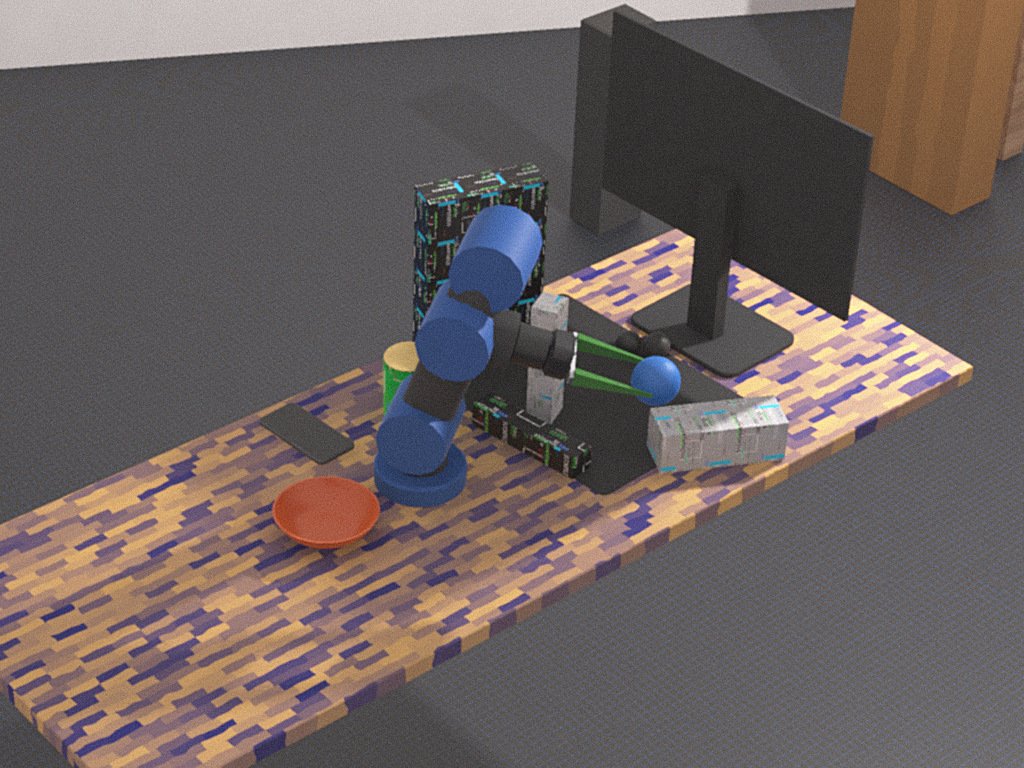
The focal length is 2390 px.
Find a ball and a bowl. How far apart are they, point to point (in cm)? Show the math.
Ball: at (656, 380), depth ≈ 318.0 cm
Bowl: at (326, 511), depth ≈ 333.7 cm
Offset in the image plane ≈ 48.7 cm
Depth offset = 333.7 - 318.0 = 15.7 cm
Distance = √(offset in the image plane² + depth offset²) = √(48.7² + 15.7²) = 51.2 cm
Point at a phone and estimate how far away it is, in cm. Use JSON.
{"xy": [307, 433], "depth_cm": 347.7}
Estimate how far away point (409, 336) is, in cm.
520.2
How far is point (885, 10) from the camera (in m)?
5.621
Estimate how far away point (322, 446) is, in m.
3.453
